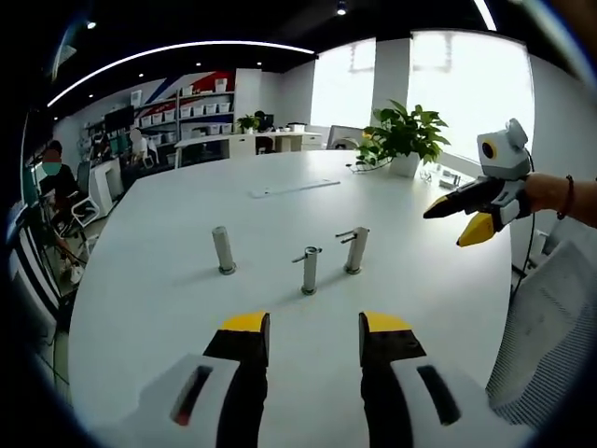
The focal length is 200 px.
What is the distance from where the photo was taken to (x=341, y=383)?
13.6 centimetres

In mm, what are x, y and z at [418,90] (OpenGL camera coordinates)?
(1473, 1872, -1898)

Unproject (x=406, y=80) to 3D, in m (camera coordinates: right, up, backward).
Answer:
(1.330, 2.033, -1.926)

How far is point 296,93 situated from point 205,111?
92.23 inches

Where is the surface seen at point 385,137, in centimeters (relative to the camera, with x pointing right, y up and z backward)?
(33.0, 39.3, -75.5)

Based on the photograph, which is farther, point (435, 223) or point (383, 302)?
point (435, 223)

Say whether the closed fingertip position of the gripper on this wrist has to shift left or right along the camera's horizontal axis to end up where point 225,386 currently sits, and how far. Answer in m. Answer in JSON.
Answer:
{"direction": "left", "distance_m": 0.032}

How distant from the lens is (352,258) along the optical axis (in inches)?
10.19

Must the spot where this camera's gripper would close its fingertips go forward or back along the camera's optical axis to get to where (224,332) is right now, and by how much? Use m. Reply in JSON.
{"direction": "back", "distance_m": 0.038}

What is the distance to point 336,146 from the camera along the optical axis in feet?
6.421

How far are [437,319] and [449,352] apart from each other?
0.051 metres

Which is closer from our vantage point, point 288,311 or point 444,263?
point 288,311

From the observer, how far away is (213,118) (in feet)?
13.159

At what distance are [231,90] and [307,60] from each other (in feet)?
6.933

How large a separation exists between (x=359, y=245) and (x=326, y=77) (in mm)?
4450

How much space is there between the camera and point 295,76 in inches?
159.64

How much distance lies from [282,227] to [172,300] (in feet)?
0.764

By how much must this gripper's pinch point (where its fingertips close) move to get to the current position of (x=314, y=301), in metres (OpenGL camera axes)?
(0.002, -0.029, -0.109)

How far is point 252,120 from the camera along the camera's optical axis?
2866 mm

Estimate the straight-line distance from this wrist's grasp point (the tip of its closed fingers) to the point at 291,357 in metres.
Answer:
0.081

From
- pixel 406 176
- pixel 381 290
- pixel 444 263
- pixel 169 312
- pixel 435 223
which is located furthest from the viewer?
pixel 406 176

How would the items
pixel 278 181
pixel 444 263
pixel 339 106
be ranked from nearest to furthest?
pixel 444 263 → pixel 278 181 → pixel 339 106

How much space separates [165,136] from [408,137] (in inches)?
205.84

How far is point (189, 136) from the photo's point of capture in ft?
12.449

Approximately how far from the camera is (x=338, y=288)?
0.244 meters

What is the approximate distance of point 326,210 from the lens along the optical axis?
17.48 inches
